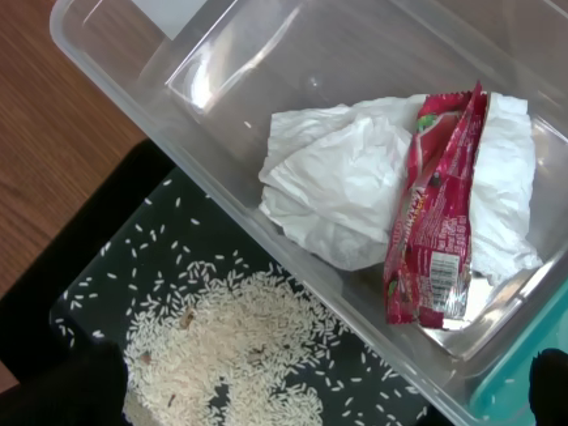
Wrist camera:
The distance between the lens and the black tray is 315 millimeters.
Physically, the red wrapper is about 127 millimeters in length.
Going straight from the black tray near (107, 241) to the crumpled white napkin near (329, 174) covers 188 millimeters.
